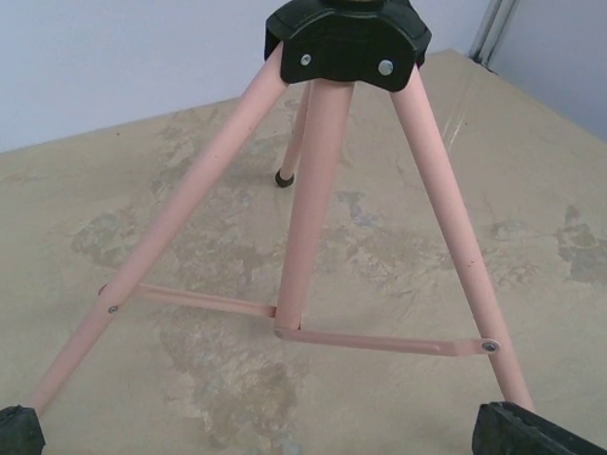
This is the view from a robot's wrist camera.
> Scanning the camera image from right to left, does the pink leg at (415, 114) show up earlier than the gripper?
Yes
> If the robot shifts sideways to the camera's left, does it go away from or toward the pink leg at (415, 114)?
Away from
